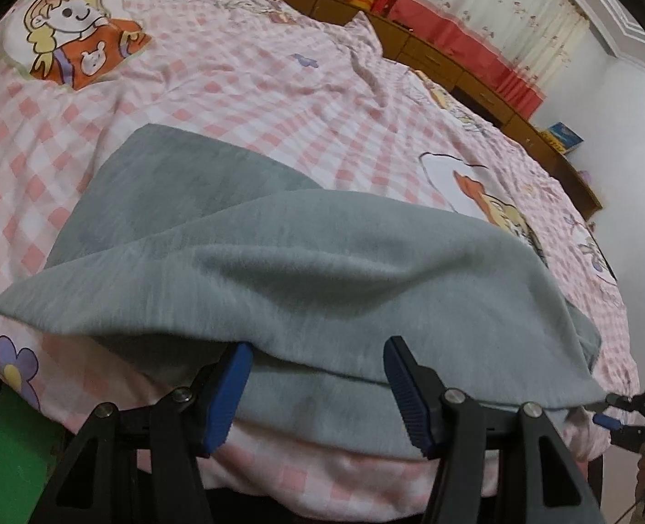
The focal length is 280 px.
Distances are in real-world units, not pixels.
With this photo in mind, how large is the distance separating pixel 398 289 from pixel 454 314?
2.11 inches

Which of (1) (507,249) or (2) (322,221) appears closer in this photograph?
(2) (322,221)

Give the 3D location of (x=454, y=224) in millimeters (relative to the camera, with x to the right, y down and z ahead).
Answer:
(97, -27, 188)

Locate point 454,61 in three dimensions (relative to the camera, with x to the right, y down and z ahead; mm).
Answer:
(1061, -1602, 1622)

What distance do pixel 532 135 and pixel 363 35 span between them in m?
1.952

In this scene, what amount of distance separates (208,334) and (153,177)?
104 millimetres

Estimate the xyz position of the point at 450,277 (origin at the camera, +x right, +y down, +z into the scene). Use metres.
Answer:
(0.094, 0.011, 0.189)

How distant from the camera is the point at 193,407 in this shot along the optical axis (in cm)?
6.8

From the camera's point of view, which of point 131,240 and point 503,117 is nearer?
point 131,240

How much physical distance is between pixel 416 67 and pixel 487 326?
2268 mm

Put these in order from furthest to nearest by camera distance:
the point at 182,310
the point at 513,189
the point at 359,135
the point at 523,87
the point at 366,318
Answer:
the point at 523,87 → the point at 513,189 → the point at 359,135 → the point at 366,318 → the point at 182,310

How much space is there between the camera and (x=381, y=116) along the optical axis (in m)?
0.406

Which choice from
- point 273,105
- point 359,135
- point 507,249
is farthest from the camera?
point 359,135

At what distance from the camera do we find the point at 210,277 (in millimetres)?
113

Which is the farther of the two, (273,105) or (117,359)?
(273,105)

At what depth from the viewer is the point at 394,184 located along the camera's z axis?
27.1cm

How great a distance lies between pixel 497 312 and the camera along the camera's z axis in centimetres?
20.0

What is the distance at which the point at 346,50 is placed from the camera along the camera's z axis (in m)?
0.654

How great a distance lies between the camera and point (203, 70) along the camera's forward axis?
26.8cm

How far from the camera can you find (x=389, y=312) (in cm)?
16.7

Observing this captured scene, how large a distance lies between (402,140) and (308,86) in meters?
0.168

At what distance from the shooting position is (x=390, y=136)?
388mm

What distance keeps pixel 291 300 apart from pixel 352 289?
34mm
